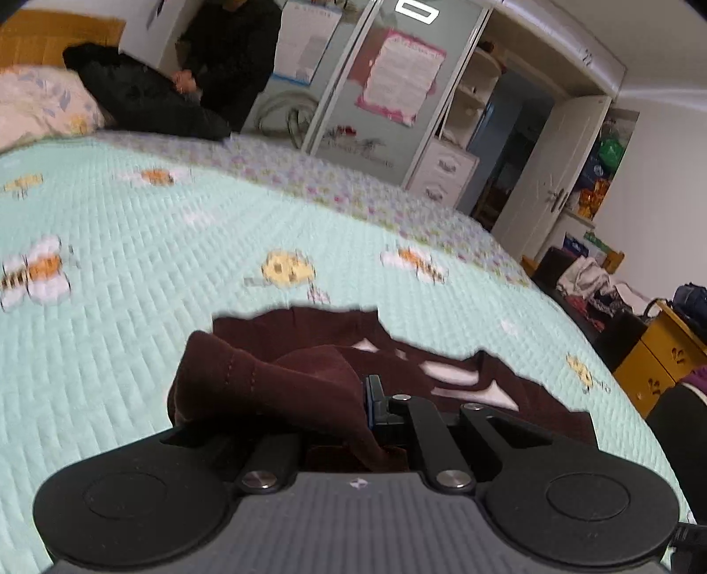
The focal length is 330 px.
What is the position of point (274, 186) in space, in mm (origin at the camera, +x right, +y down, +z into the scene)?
(-207, -301, 779)

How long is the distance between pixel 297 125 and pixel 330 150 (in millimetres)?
297

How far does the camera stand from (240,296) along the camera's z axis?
0.357m

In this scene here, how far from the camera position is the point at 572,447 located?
6.1 centimetres

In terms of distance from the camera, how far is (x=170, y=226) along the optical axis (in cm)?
42.1

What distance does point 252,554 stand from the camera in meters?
0.040

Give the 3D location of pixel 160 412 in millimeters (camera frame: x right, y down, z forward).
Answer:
(-144, 78, 203)

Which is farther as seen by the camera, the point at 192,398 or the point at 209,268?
the point at 209,268

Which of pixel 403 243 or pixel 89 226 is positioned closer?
pixel 89 226

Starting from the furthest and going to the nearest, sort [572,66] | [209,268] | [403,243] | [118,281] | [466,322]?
[572,66]
[403,243]
[466,322]
[209,268]
[118,281]

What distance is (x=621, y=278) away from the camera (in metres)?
1.619

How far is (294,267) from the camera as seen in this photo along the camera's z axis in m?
0.462

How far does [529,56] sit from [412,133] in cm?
140.2

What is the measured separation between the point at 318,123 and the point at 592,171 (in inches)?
83.88

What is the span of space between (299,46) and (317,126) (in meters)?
0.621

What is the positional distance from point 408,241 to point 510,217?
2.613 metres

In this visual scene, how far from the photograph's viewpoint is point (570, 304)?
1434 mm

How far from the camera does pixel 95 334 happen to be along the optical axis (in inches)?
8.84

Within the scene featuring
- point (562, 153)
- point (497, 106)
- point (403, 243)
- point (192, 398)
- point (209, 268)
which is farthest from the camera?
point (497, 106)

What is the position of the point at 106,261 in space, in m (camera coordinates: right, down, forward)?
(-0.293, -0.052, 0.304)

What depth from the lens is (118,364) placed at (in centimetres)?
21.5

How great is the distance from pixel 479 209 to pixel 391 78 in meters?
2.808

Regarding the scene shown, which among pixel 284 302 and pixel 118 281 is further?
pixel 284 302
